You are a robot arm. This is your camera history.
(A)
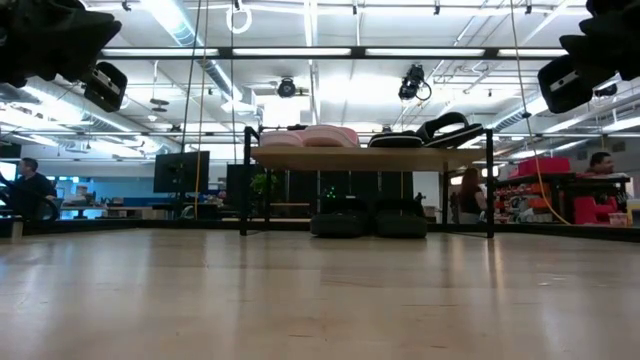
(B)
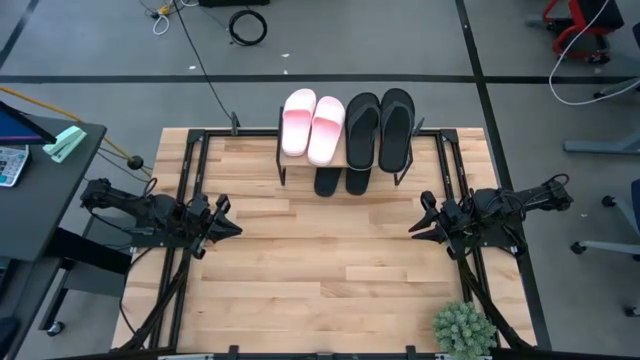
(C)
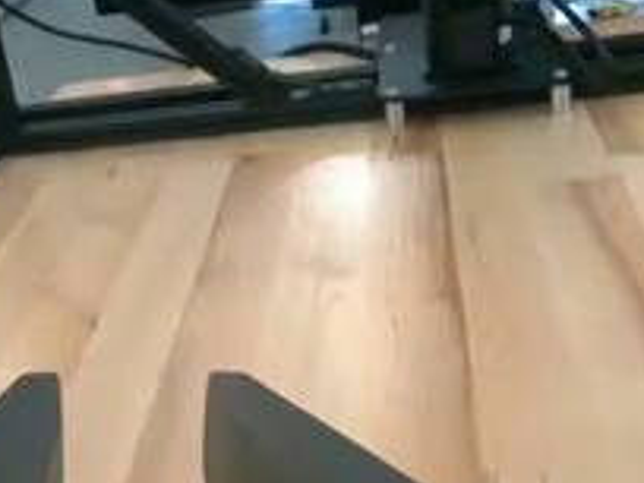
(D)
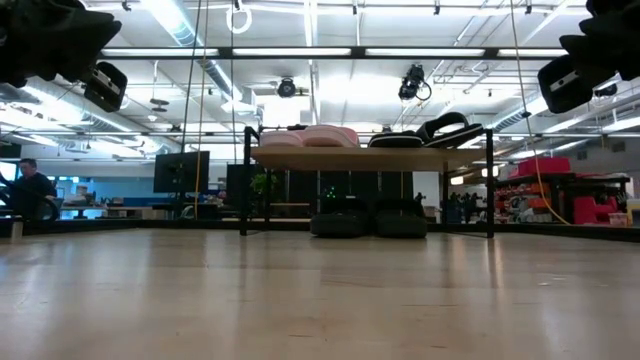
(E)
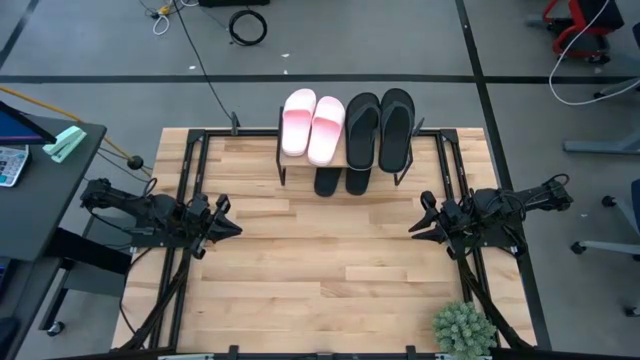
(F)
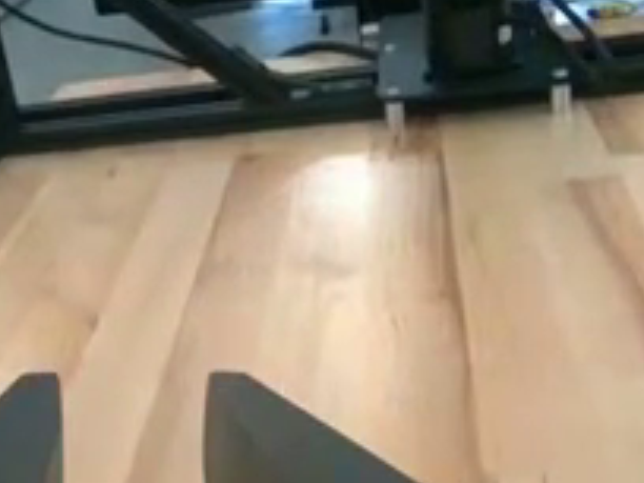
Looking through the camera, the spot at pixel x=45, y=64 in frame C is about 870 millimetres away.
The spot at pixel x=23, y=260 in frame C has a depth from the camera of 624 millimetres.
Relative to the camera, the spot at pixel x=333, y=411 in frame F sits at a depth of 458 millimetres.
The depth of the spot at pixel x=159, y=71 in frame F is 897 millimetres.
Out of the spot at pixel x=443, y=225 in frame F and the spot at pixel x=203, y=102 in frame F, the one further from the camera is the spot at pixel x=203, y=102 in frame F.
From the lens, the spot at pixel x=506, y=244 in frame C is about 581 millimetres away.
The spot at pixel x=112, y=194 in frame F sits 705 millimetres from the camera.
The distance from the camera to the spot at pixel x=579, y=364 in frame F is 476 millimetres.
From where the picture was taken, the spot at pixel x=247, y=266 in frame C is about 586 millimetres away.
